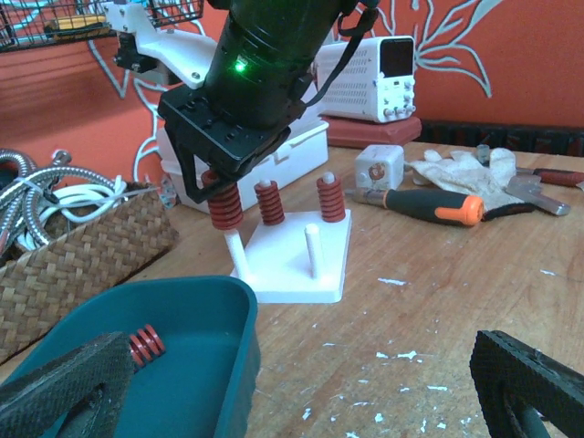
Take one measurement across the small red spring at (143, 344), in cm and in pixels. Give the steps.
Physical size ≈ 2.5 cm
Edges: (137, 334), (152, 357)
Size in pixels = sqrt((152 - 137)^2 + (357 - 334)^2) = 27 px
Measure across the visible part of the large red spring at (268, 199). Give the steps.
Physical size ≈ 6.0 cm
Edges: (264, 179), (275, 225)
Size in pixels = sqrt((275 - 264)^2 + (225 - 179)^2) = 47 px
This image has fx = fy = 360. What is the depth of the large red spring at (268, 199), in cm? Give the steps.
Depth = focal length * physical size / size in pixels = 360 * 6.0 / 47 = 46.0 cm
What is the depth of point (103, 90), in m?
0.539
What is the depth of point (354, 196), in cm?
50.7
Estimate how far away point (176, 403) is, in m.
0.270
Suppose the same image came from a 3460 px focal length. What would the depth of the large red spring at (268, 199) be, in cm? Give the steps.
Depth = focal length * physical size / size in pixels = 3460 * 6.0 / 47 = 441.7 cm
